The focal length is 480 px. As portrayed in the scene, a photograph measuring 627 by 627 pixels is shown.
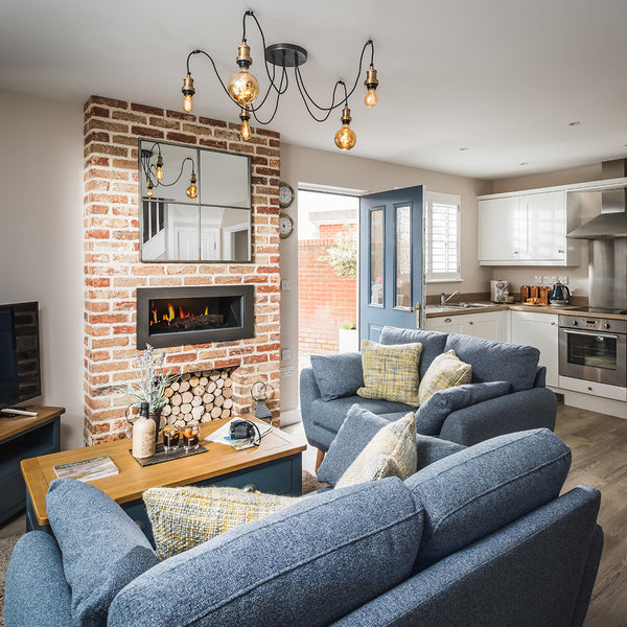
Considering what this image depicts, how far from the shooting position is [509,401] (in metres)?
2.68

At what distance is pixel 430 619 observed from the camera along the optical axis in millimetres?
963

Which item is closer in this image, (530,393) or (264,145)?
(530,393)

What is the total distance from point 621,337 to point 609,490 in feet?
6.56

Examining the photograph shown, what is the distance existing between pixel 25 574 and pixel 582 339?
493cm

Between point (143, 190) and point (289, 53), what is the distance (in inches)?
57.4

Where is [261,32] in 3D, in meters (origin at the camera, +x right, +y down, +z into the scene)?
(-0.24, -1.31, 2.24)

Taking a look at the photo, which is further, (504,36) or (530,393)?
(530,393)

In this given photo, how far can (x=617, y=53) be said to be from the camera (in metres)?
2.50

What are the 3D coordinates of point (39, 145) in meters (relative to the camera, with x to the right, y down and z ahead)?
(-1.79, -1.10, 3.15)

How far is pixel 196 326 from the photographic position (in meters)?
3.69

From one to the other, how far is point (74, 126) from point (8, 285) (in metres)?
1.15

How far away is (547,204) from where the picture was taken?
5.31 m

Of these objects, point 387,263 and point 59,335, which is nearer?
point 59,335

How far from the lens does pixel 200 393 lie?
383 cm

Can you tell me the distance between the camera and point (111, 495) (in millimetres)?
1877

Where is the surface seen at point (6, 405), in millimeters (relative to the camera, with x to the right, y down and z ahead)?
(-1779, 536, 2793)

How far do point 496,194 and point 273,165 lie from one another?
317 centimetres

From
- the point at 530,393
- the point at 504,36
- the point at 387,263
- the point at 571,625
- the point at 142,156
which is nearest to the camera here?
the point at 571,625

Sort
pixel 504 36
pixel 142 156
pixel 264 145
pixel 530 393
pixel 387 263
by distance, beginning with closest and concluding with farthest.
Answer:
pixel 504 36 < pixel 530 393 < pixel 142 156 < pixel 264 145 < pixel 387 263

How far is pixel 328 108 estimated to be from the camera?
3.32 meters

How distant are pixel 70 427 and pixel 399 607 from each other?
10.1ft

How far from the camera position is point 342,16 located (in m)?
2.09
